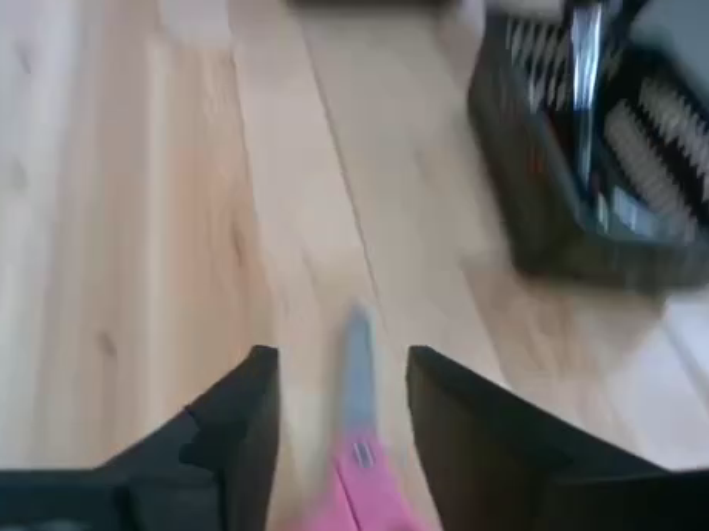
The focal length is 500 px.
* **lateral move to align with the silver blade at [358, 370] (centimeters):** right: 0.9
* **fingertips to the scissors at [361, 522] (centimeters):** right: 0.7, down: 6.5, forward: 2.0
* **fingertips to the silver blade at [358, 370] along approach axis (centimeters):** 6.7
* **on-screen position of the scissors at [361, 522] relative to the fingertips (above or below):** below
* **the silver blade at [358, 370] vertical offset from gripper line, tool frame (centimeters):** down: 3.9
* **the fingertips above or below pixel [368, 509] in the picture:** above
